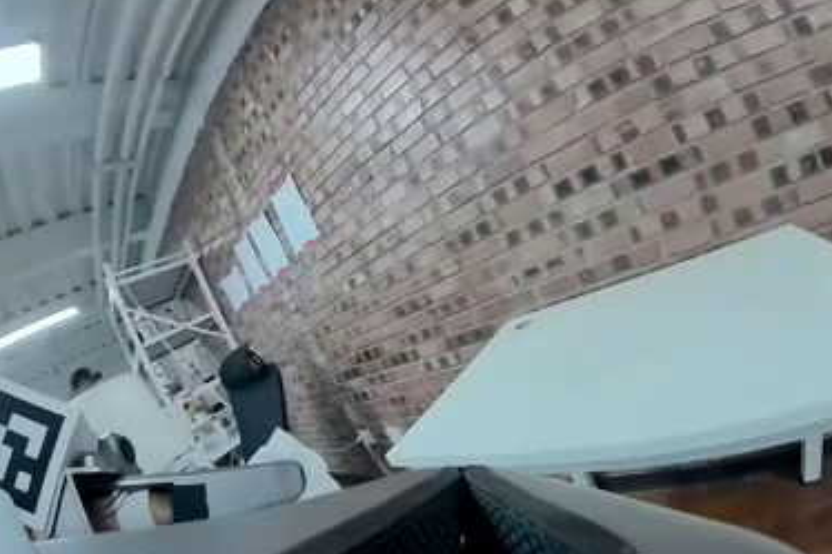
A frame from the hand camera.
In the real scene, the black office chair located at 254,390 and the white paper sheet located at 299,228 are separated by 29.0 in, point to point.
